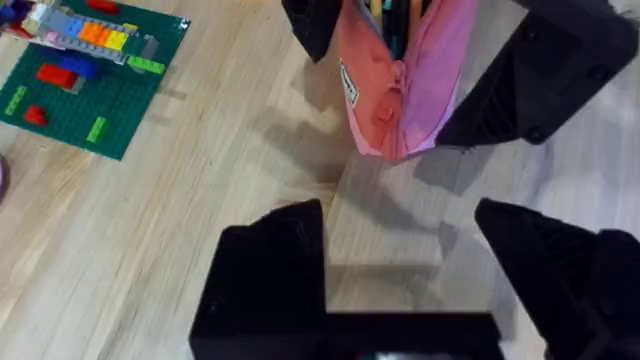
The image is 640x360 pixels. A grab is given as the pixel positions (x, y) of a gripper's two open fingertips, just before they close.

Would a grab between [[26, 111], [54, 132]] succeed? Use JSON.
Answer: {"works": true}

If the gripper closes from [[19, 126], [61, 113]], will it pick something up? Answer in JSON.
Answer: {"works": true}

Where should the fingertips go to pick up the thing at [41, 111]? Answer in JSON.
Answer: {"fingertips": [[24, 134], [58, 103]]}

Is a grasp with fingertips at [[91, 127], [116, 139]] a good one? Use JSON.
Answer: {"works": true}

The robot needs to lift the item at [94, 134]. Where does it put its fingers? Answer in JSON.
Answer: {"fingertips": [[88, 155], [118, 112]]}

